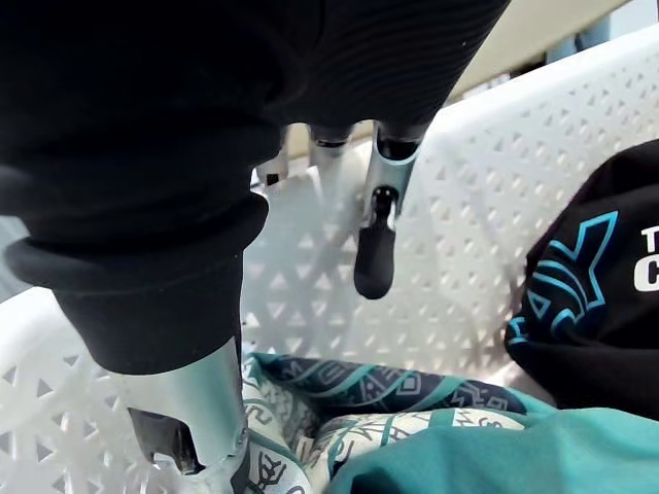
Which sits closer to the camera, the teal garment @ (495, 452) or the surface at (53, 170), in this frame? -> surface at (53, 170)
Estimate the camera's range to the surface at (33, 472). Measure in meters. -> 0.10
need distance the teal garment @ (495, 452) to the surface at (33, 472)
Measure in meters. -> 0.15
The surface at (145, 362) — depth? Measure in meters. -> 0.06
